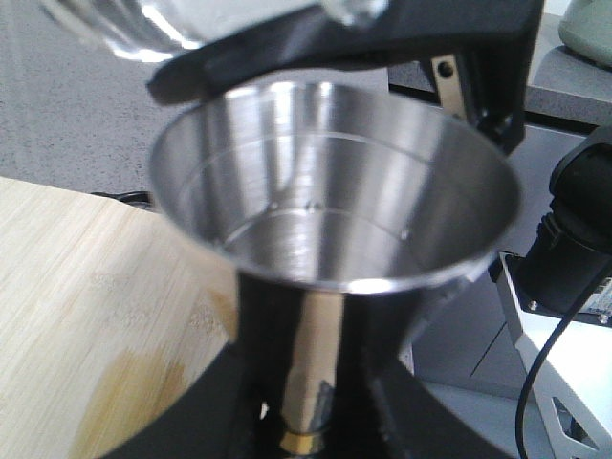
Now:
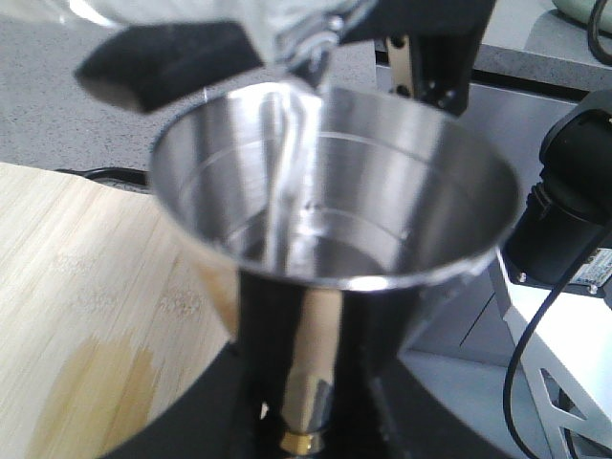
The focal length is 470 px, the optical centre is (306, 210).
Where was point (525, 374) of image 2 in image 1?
[538, 406]
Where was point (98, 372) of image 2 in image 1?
[133, 382]
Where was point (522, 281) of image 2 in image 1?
[533, 309]
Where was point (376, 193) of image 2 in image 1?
moved
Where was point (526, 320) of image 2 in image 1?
[538, 348]
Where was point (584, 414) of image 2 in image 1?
[596, 444]
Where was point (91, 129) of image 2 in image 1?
[122, 155]
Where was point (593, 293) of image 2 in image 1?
[603, 322]
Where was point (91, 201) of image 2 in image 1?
[125, 222]
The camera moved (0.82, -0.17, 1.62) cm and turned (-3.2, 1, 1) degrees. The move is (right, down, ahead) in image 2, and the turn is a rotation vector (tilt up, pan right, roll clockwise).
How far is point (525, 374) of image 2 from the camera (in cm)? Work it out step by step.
In image 1: (538, 406)
Lens distortion: small
Without the rotation = (538, 406) rotated by (3.2, -1, -1) degrees = (526, 371)
Disparity in y = 371 - 374 = -3 px, too small to triangulate
Depth: about 50.1 cm
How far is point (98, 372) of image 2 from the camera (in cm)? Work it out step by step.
In image 1: (133, 382)
Lens distortion: small
Without the rotation = (133, 382) rotated by (3.2, -1, -1) degrees = (130, 357)
Disparity in x = 130 - 98 = 32 px
Pixels from centre = 130 - 306 = -176 px
Depth = (focal length * move right - pixels from centre * move ahead) / disparity = (470 * 0.82 - (-176) * 1.62) / 32 = (385.4 - (-285.12)) / 32 = 670.52 / 32 = 21.0 cm
